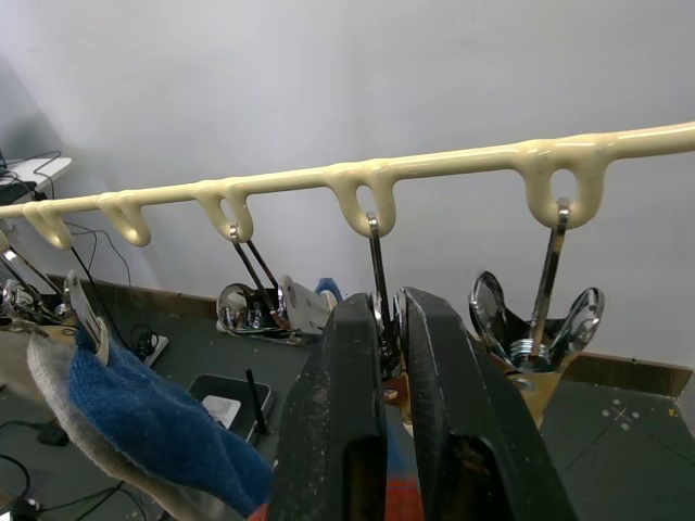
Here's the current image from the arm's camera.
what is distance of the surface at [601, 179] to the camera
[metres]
0.101m

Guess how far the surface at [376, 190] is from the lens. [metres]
0.118m

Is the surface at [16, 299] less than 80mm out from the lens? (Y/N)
N

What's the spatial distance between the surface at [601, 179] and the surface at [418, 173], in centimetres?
4.4cm

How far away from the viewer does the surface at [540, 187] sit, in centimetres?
10.5cm

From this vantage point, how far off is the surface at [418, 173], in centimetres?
11.4cm

